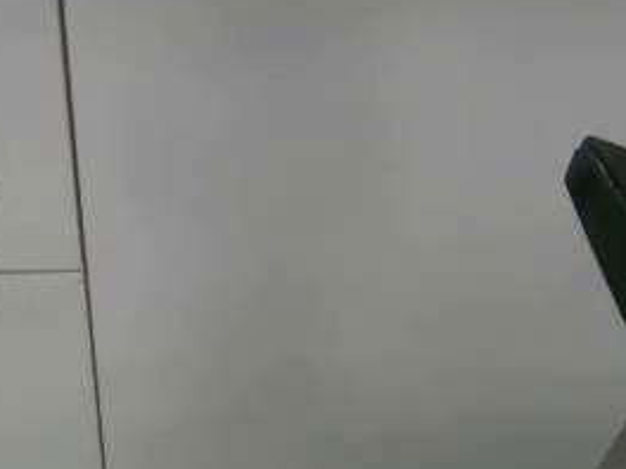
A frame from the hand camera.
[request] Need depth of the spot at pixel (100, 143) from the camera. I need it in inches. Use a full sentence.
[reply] In camera coordinates, the spot at pixel (100, 143) has a depth of 14.0 inches.
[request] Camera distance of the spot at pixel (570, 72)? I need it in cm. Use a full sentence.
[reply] The depth of the spot at pixel (570, 72) is 37.9 centimetres.
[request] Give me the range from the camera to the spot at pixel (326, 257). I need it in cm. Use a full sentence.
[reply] Along the camera's viewing axis, the spot at pixel (326, 257) is 43.3 centimetres out.
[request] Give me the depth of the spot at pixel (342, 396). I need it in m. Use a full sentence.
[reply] From the viewpoint of this photo, the spot at pixel (342, 396) is 0.522 metres away.
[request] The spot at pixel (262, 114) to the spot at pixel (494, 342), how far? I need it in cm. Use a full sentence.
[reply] As the crow flies, the spot at pixel (262, 114) to the spot at pixel (494, 342) is 23.6 centimetres.
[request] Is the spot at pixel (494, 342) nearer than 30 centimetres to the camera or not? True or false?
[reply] False.
